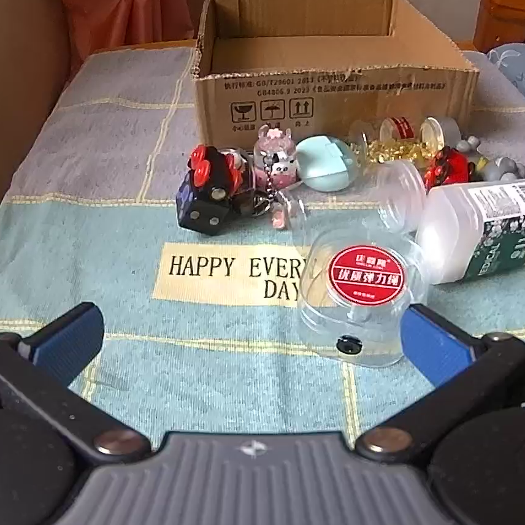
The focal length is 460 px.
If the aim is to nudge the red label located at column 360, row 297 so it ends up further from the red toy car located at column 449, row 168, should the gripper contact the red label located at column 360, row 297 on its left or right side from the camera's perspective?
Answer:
right
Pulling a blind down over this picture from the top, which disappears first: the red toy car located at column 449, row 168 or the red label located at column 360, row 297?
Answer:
the red toy car
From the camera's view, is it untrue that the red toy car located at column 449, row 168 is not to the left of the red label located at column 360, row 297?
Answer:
no
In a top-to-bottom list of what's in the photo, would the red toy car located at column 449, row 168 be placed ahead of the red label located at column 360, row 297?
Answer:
yes
